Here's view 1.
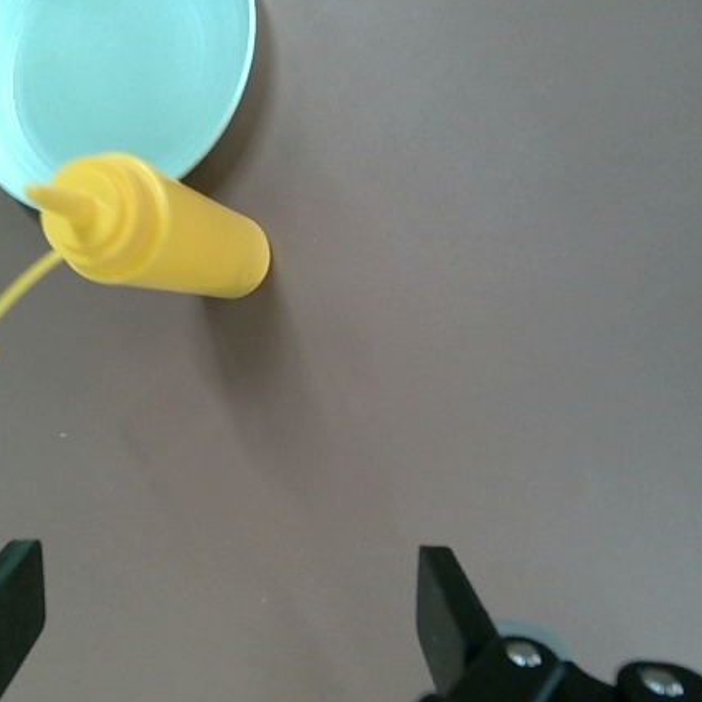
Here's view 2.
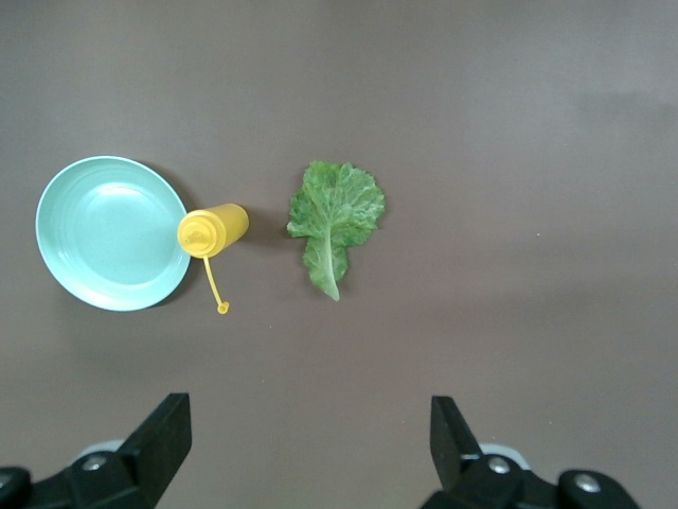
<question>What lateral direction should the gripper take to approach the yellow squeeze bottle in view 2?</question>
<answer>Left.</answer>
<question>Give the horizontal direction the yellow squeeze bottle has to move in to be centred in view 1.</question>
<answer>Right.</answer>
